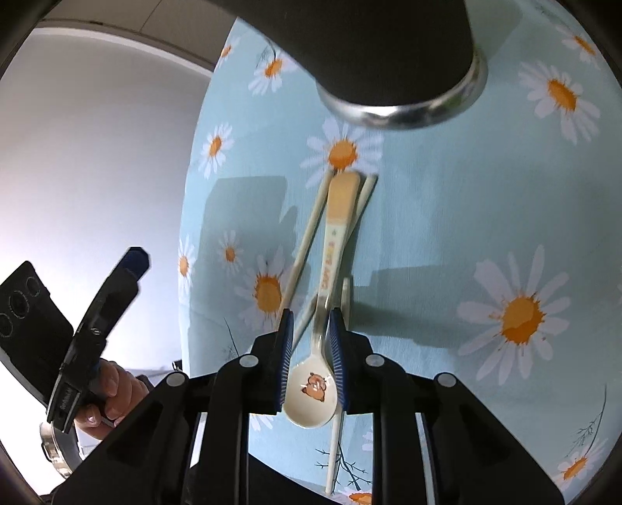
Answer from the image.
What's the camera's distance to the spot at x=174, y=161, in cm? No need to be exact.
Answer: 114
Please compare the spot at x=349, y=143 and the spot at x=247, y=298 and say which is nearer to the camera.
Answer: spot at x=349, y=143
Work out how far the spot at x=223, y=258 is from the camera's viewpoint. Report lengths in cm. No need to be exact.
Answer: 20
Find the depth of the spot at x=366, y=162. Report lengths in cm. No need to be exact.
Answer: 12
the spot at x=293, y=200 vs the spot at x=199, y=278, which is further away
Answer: spot at x=199, y=278
